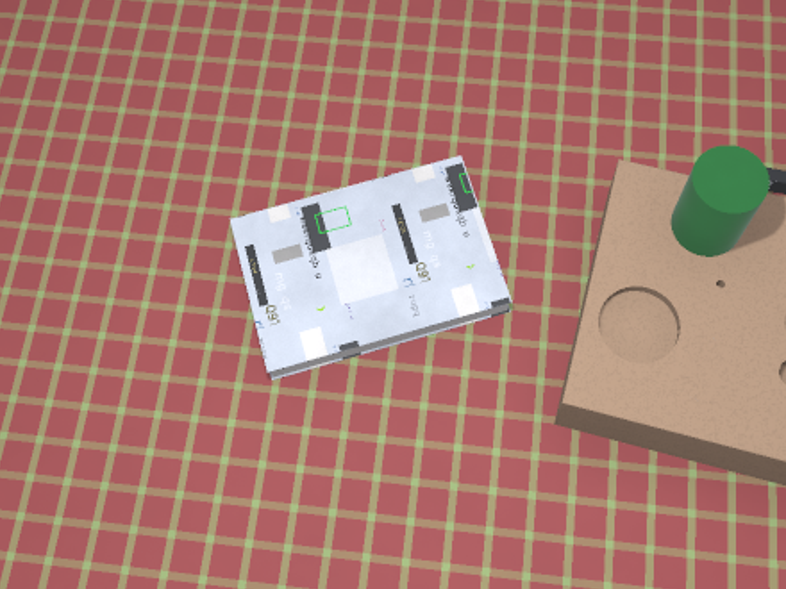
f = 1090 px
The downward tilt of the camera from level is 70 deg.
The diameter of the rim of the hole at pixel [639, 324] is 0.052 metres.
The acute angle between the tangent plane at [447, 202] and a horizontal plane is 0 deg.
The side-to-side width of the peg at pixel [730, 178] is 0.046 metres.
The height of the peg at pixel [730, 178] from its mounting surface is 0.069 metres.
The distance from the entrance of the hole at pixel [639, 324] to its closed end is 0.009 metres.
